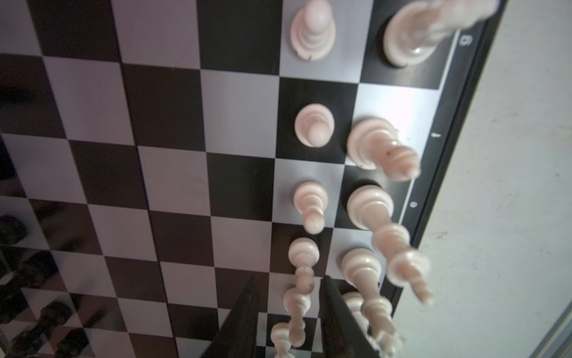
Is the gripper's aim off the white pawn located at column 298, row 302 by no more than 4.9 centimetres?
Yes.
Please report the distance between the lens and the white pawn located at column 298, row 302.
Approx. 11 centimetres.
